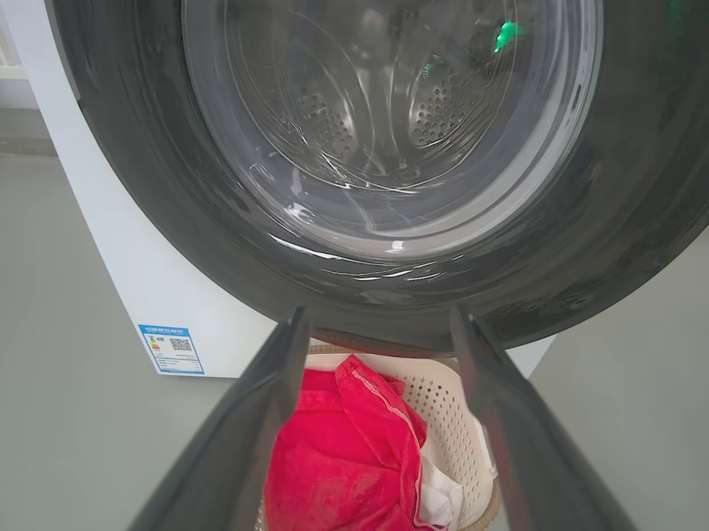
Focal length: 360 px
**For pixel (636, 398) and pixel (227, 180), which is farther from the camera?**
pixel (636, 398)

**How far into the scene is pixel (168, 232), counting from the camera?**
approximately 15 in

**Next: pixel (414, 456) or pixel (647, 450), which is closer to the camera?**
pixel (414, 456)

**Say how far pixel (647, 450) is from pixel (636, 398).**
approximately 4 in

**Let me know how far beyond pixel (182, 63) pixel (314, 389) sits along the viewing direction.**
approximately 6 in

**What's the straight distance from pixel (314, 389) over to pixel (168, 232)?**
approximately 10 in

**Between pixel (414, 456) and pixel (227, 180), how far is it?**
approximately 14 in

